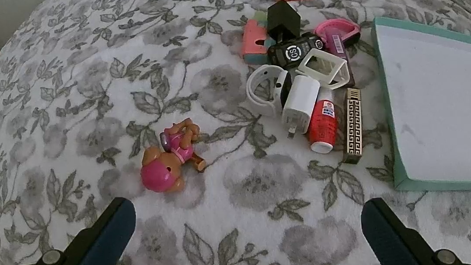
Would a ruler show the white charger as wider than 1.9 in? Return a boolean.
False
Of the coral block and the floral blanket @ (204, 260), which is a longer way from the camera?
The coral block
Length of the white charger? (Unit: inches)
About 2.4 in
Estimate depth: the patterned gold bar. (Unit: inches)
About 9.9 in
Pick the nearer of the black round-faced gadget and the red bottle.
The red bottle
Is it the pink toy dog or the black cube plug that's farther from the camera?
The black cube plug
